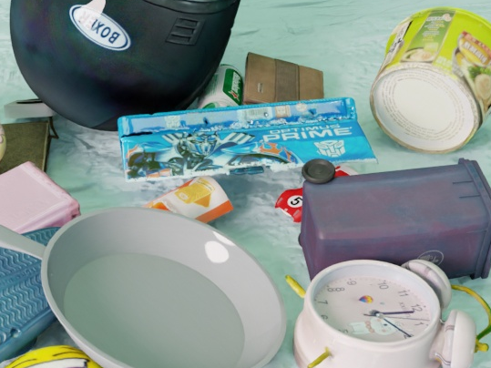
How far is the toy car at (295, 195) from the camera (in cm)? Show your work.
Opposite edges: (285, 214), (343, 165)
Real size: about 7.7 cm
Size in pixels = sqrt((343 - 285)^2 + (214 - 165)^2) = 76 px
Focal length: about 840 px
Depth = focal length * real size / size in pixels = 840 * 7.7 / 76 = 85.1 cm
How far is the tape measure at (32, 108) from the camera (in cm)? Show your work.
Opposite edges: (5, 114), (54, 111)
Real size: about 6.0 cm
Size in pixels = sqrt((54 - 5)^2 + (114 - 111)^2) = 49 px
Depth = focal length * real size / size in pixels = 840 * 6.0 / 49 = 102.9 cm
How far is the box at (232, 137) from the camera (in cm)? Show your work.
Opposite edges: (120, 150), (361, 127)
Real size: about 24.6 cm
Size in pixels = sqrt((361 - 120)^2 + (150 - 127)^2) = 242 px
Depth = focal length * real size / size in pixels = 840 * 24.6 / 242 = 85.4 cm
